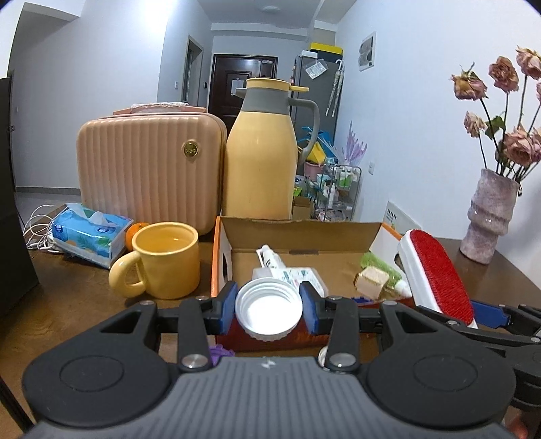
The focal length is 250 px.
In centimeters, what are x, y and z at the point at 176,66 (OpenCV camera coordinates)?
(-113.7, -194.6, 249.5)

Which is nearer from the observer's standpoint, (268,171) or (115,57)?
(268,171)

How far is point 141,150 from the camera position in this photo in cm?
39.8

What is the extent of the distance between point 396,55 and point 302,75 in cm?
149.5

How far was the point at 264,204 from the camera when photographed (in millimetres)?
460

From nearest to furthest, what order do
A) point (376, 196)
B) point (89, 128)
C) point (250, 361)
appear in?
point (250, 361) → point (89, 128) → point (376, 196)

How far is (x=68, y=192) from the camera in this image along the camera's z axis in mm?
2559

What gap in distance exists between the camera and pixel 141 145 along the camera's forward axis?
0.394 m

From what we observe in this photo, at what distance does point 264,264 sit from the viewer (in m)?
0.415

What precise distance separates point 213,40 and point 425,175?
14.537ft

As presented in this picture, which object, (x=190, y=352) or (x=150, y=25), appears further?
(x=150, y=25)

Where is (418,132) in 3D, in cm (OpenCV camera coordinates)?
(83.3, -52.0, 117.0)

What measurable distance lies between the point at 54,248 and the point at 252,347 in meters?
0.421

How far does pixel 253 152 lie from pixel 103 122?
0.297 meters

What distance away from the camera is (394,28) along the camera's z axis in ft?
4.058

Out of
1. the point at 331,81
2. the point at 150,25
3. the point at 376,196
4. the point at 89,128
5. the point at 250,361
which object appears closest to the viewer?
the point at 250,361

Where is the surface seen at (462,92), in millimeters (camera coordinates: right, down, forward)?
(341, -235, 301)

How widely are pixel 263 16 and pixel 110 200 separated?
4.252m

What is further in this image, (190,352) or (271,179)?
(271,179)

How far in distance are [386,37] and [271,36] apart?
3.095 metres

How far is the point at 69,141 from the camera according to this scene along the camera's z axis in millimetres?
2298

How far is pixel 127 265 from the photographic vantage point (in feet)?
0.923

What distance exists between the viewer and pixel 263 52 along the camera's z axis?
377.3 centimetres
